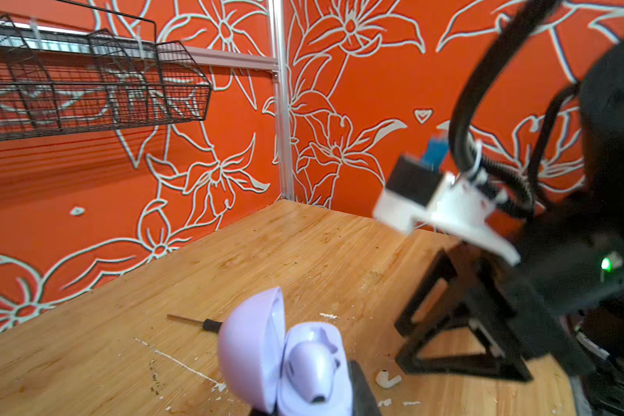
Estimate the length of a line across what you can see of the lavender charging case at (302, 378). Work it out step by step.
True size ≈ 2.8 cm
Opposite edges: (258, 410), (344, 350)
Size in pixels = sqrt((344 - 258)^2 + (410 - 350)^2) = 105 px
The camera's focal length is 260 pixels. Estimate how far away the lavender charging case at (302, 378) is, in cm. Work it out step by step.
Depth = focal length * true size / size in pixels = 260 * 2.8 / 105 = 6.9 cm
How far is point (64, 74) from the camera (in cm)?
43.2
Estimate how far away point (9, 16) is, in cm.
36.6
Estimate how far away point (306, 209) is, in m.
0.822
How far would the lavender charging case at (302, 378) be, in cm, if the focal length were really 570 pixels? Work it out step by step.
Depth = focal length * true size / size in pixels = 570 * 2.8 / 105 = 15.2 cm
